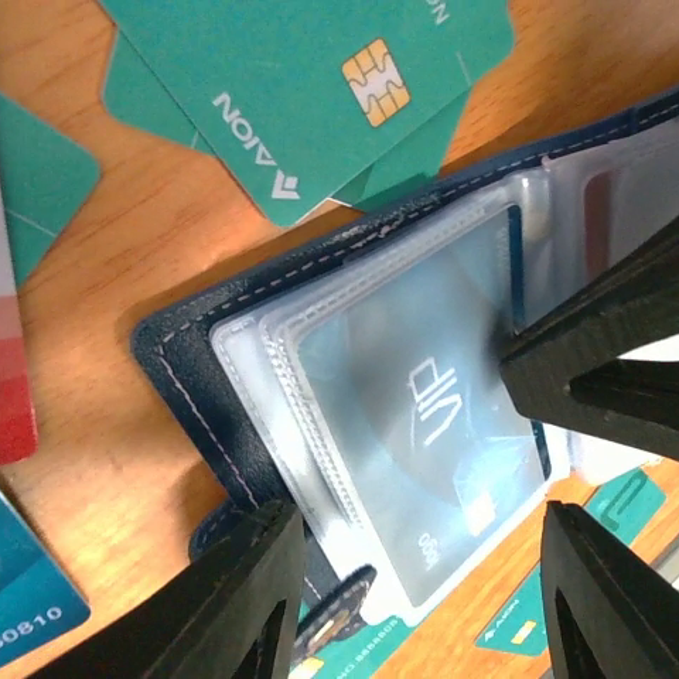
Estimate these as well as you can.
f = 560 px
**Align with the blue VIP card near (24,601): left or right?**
left

